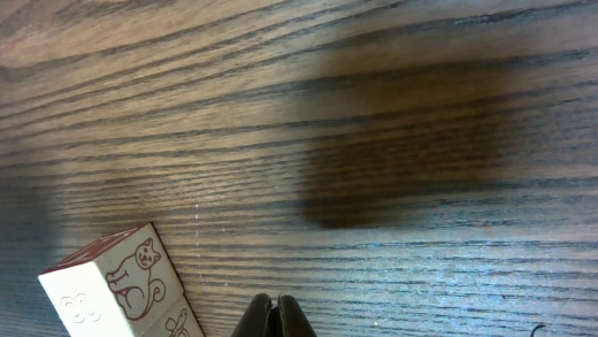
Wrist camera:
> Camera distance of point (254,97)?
Approximately 109 mm.
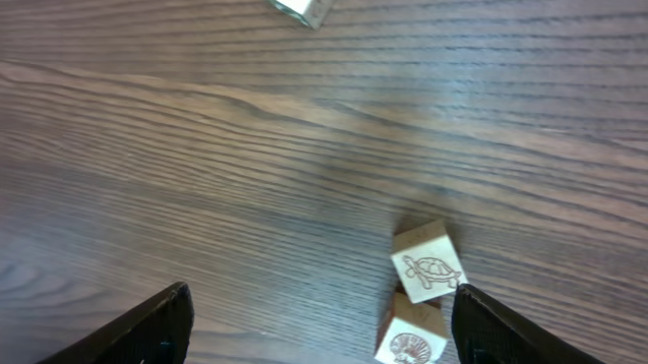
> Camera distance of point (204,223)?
Approximately 225 mm.
